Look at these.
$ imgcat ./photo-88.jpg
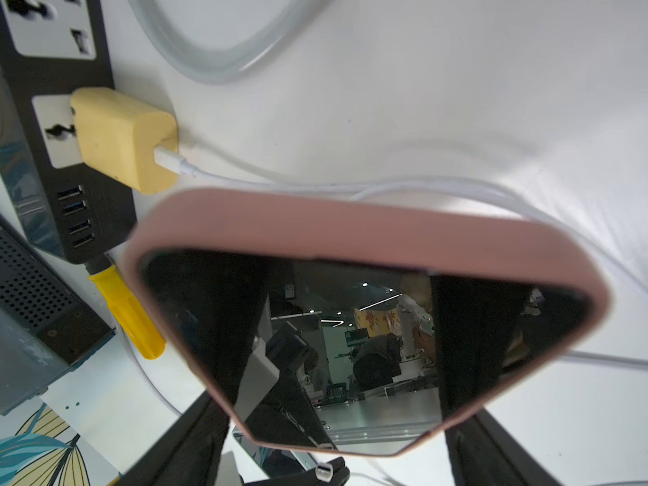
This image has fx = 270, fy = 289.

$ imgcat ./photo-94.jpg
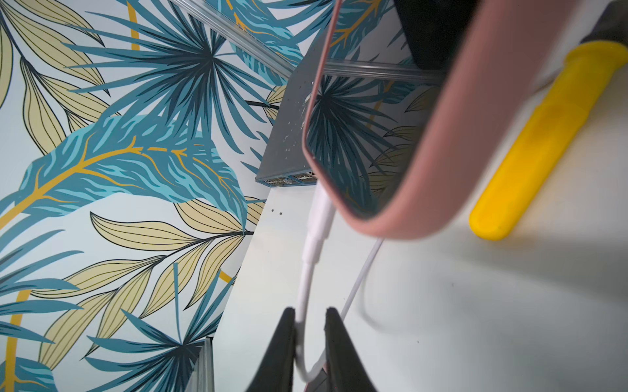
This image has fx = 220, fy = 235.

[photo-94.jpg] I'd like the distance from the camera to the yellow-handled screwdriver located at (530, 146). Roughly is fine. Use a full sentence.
The camera's distance to the yellow-handled screwdriver located at (530, 146) comes out to 108 mm.

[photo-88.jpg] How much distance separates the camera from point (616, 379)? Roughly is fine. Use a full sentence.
From the lens, point (616, 379) is about 132 mm away.

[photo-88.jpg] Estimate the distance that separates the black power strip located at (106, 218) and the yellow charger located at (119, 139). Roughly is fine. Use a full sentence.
The distance of the black power strip located at (106, 218) from the yellow charger located at (119, 139) is about 71 mm.

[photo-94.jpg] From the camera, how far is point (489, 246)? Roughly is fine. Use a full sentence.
The distance from the camera to point (489, 246) is 122 mm.

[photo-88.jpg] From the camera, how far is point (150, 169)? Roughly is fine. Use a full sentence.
Point (150, 169) lies at roughly 157 mm from the camera.

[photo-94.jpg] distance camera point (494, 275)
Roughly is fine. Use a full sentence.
From the lens, point (494, 275) is about 115 mm away.

